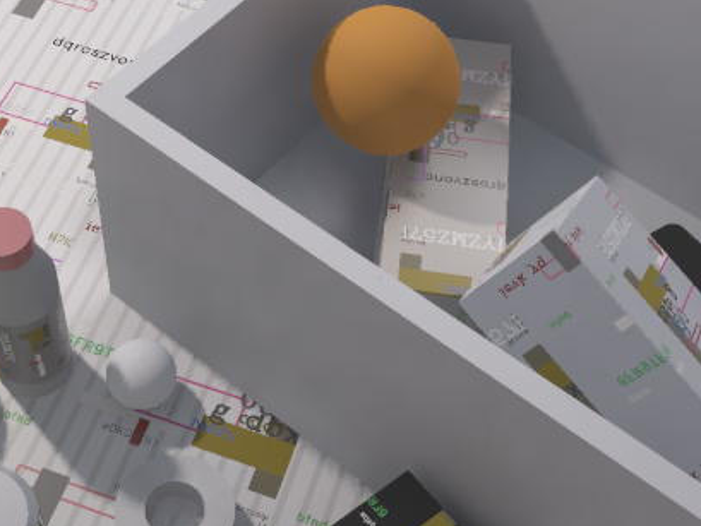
> how far is the point at (580, 48) from the point at (585, 62) in real life
Tell me briefly.
Roughly 1.0 centimetres.
> For the point at (53, 357) and the point at (580, 48), whose distance to the camera is larger? Tell me briefly.
Farther: the point at (580, 48)
> Checking: how far is the point at (136, 489) from my camera right now? Tell me briefly.
59.3 centimetres from the camera.
> For my depth test, please say which of the point at (521, 357) and the point at (585, 62) is the farther object. Tell me briefly.
The point at (585, 62) is further.
> How far back from the lens is the point at (74, 401)? Tell me briefly.
The point at (74, 401) sits about 63.9 centimetres away.
> how far is it the point at (136, 489) to the point at (53, 357)
Tell me briefly.
~8.7 centimetres
> Tell me how far into the scene the point at (227, 406) sits, measured from the camera. Tell me briefly.
I'd estimate 64.8 centimetres.
